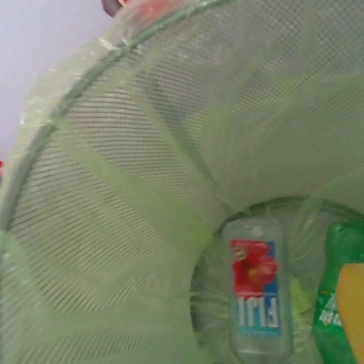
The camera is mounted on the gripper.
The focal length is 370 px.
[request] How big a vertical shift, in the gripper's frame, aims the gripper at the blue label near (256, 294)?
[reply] down by 0.216 meters
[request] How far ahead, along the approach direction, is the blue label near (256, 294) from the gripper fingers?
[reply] 0.197 meters
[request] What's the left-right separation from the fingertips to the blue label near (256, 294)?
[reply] right by 0.108 meters
